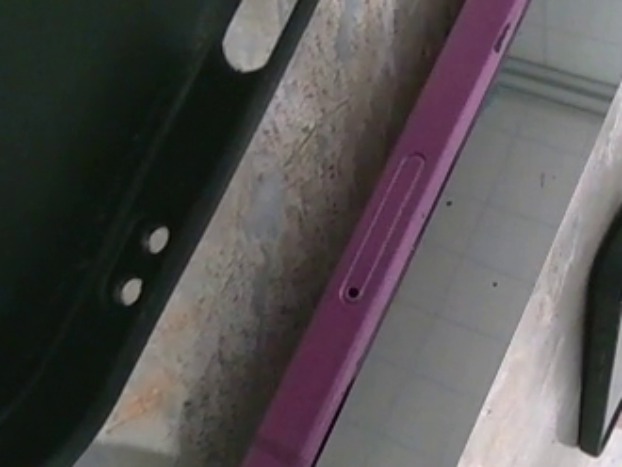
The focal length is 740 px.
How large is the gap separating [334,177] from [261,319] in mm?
20

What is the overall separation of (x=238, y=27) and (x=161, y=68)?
13 mm

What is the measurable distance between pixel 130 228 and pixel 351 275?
0.028 meters

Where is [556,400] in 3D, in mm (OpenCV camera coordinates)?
(88, 60, 254)

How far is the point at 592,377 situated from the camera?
274 mm

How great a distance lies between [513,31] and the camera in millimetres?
94

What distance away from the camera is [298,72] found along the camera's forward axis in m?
0.083

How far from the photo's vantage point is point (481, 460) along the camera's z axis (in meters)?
0.193

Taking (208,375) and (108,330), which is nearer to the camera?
(108,330)

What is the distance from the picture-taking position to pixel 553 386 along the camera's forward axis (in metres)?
0.241

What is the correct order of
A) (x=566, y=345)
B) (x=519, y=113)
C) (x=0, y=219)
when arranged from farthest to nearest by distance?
(x=566, y=345) → (x=519, y=113) → (x=0, y=219)

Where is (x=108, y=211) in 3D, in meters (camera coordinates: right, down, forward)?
(-0.017, -0.002, 0.064)

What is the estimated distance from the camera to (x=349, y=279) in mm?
84

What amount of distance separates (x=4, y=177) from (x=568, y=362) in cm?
23.1

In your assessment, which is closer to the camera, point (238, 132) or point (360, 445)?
point (238, 132)

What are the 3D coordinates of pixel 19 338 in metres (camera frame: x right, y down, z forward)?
(-0.023, 0.008, 0.061)

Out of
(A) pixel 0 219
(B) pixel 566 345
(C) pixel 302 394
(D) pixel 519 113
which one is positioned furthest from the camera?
(B) pixel 566 345

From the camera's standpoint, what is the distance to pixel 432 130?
8.9 centimetres

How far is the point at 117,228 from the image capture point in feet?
0.213

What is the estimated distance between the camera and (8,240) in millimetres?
56

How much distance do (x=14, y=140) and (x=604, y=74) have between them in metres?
0.130

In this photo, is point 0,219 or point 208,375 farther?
point 208,375
